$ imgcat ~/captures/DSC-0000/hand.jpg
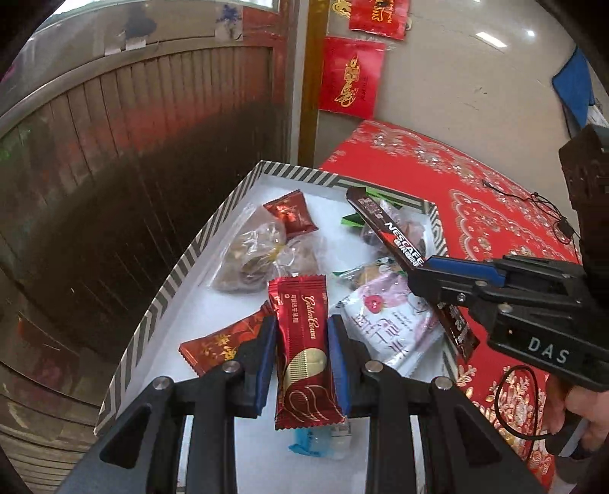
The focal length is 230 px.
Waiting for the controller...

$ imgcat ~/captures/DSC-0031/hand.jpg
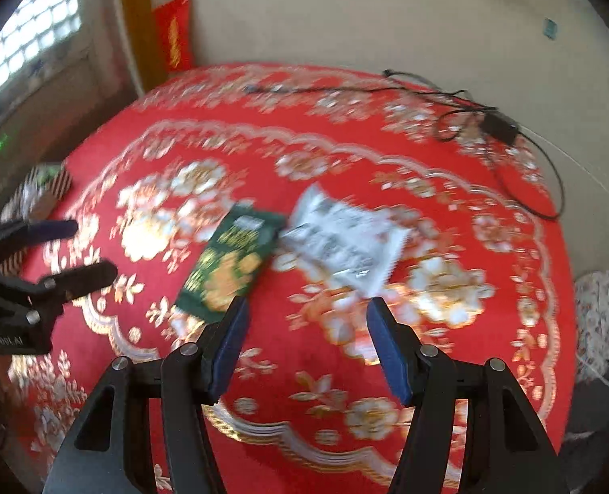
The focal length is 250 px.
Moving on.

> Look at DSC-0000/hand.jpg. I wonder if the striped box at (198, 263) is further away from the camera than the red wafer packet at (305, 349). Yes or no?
Yes
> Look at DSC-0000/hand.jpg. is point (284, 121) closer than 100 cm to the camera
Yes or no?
Yes
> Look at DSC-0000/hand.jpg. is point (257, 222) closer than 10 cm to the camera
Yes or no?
No
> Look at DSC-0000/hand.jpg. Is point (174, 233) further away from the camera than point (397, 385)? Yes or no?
Yes
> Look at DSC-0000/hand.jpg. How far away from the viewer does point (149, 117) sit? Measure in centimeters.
21.5 cm
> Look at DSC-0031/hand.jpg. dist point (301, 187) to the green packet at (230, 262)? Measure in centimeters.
9.4 cm
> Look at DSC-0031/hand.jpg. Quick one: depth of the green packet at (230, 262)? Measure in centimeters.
16.4 cm
